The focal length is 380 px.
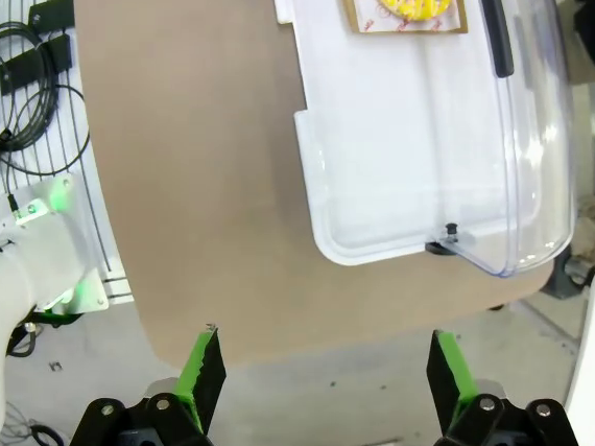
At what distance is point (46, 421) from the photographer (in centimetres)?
151.3

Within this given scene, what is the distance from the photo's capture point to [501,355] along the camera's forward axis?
150.2 centimetres

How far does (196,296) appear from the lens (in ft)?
1.495

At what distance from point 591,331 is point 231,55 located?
0.761 m

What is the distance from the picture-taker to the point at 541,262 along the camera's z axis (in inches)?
11.30

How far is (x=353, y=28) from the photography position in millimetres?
383

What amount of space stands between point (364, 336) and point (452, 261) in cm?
15.4

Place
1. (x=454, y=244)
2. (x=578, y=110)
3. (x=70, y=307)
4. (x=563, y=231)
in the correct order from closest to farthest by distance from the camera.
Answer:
(x=563, y=231)
(x=454, y=244)
(x=70, y=307)
(x=578, y=110)

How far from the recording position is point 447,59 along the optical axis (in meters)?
0.401

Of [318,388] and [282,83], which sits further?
[318,388]

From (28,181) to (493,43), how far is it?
0.684 meters

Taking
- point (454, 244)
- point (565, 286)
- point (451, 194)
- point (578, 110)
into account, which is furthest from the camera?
point (578, 110)

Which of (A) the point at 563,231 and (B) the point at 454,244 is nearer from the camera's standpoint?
(A) the point at 563,231

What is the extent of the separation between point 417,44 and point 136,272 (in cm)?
43.6

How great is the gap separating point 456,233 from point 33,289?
21.54 inches

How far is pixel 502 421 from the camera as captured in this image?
0.079 metres

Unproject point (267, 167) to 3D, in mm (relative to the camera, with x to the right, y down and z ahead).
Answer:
(-34, -62, 424)

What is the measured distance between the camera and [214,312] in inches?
18.22

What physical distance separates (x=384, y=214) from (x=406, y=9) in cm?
24.1

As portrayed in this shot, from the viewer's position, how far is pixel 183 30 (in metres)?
0.379

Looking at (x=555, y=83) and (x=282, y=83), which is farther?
(x=282, y=83)

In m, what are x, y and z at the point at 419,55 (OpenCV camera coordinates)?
(0.140, -0.196, 0.399)

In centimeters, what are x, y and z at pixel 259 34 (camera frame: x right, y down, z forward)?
(-4.4, -21.0, 38.7)
